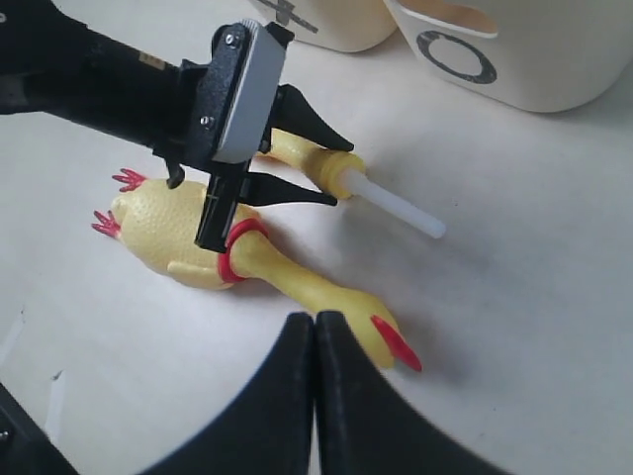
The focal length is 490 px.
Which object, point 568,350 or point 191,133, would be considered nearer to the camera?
point 191,133

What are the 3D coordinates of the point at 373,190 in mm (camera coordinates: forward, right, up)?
(355, 43, 19)

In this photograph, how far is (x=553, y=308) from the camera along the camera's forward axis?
0.996ft

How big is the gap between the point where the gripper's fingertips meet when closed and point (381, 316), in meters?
0.184

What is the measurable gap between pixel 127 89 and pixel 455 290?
23.8cm

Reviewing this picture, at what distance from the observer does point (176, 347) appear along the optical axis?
1.399ft

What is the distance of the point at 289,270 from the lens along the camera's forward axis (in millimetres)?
349

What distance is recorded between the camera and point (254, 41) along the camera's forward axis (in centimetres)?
24.1

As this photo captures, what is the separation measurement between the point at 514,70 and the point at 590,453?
0.725 ft

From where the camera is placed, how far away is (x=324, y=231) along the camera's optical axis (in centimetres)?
39.7

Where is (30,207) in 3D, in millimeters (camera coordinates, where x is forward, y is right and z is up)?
(609, -352, 12)

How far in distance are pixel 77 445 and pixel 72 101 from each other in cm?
34.4

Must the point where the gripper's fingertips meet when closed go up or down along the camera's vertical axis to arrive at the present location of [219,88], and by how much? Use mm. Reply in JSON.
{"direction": "up", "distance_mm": 97}

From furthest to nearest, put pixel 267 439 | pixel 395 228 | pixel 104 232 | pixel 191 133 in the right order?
pixel 104 232 > pixel 395 228 > pixel 191 133 > pixel 267 439

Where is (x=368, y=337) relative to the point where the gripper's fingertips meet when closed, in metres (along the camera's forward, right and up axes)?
(0.173, 0.033, -0.041)

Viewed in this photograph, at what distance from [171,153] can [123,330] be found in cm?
25.6

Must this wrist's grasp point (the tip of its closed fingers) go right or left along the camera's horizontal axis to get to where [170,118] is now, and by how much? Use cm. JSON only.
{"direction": "left", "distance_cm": 7.8}

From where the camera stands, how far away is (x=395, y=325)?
303mm

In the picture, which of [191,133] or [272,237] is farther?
[272,237]

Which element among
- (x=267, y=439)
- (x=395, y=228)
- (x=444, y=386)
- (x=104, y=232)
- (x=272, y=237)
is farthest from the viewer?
(x=104, y=232)

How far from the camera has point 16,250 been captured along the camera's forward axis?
59.0cm

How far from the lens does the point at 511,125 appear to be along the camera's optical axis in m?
0.356

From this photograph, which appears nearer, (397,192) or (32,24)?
(32,24)

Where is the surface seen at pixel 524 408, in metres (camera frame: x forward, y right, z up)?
(0.292, 0.124, -0.114)

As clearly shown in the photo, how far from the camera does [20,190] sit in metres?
0.633

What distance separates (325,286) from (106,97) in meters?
0.176

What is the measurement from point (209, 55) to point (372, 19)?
0.234m
